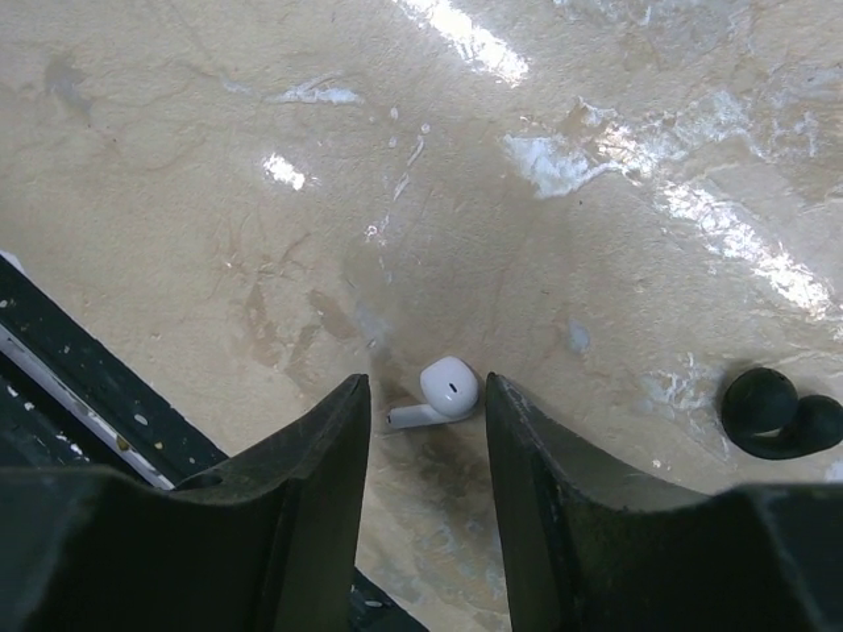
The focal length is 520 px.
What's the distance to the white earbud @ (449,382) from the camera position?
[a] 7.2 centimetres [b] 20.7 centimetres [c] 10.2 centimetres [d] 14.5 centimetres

[d] 14.5 centimetres

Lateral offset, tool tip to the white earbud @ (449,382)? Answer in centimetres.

0.6 centimetres to the right

